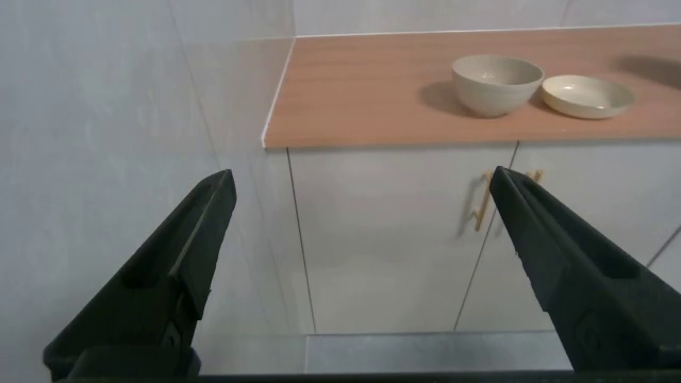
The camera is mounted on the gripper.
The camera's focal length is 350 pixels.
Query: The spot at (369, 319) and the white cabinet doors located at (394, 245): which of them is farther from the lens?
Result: the spot at (369, 319)
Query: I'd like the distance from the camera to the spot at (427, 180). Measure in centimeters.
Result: 64.0 cm
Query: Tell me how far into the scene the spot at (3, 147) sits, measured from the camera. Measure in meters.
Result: 0.129 m
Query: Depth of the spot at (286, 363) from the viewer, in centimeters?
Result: 73.8 cm
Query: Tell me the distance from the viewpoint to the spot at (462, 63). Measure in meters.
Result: 0.641 m
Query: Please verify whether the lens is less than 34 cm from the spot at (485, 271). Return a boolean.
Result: false
